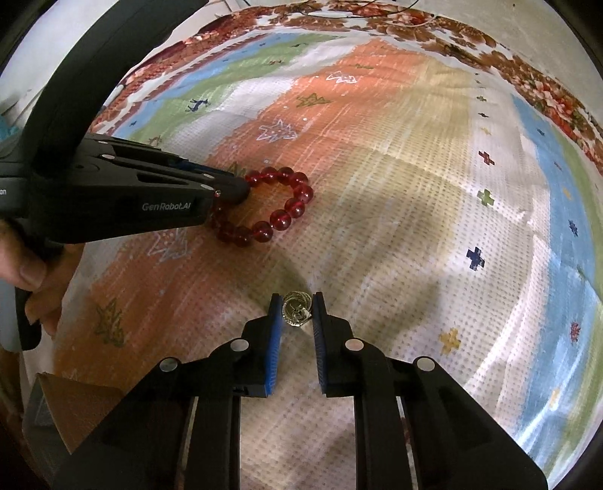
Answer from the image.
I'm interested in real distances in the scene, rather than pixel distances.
distance from pixel 334,296 to pixel 421,283	5.2 centimeters
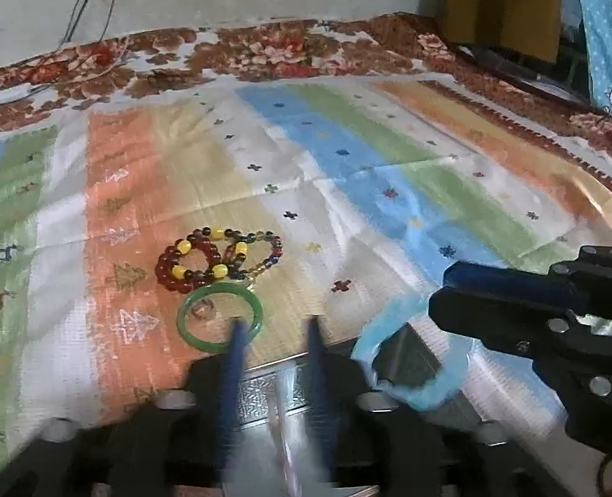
distance from pixel 364,2 to pixel 142,51	80.0 centimeters
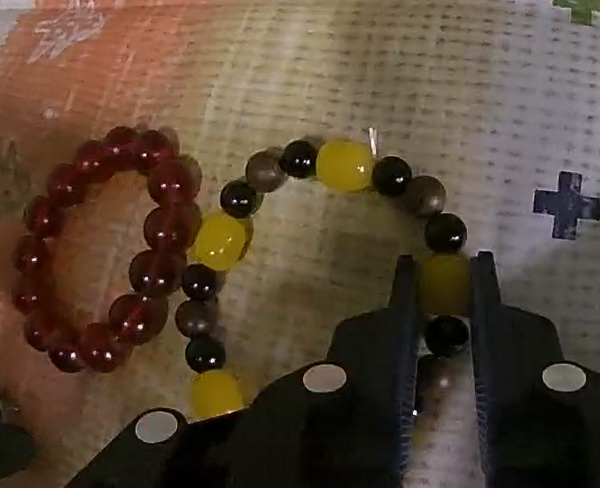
distance from pixel 432,127 to pixel 458,213	2.3 centimeters
